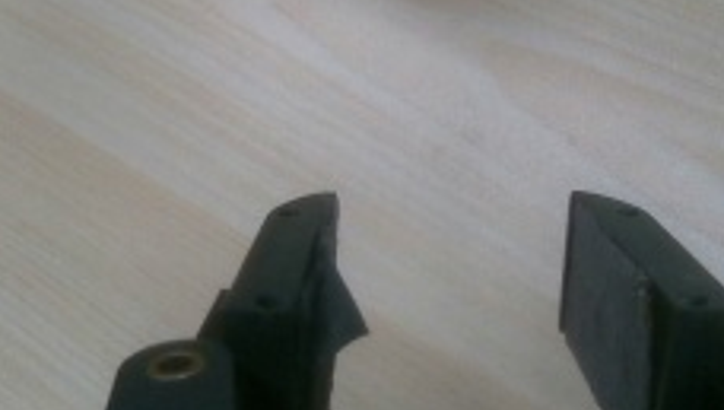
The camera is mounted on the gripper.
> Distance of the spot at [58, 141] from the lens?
Approx. 183 millimeters
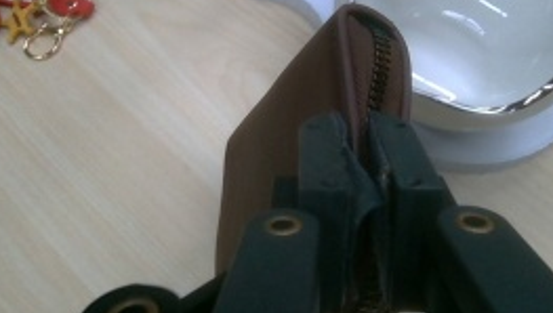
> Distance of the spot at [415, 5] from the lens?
Approx. 265 millimeters
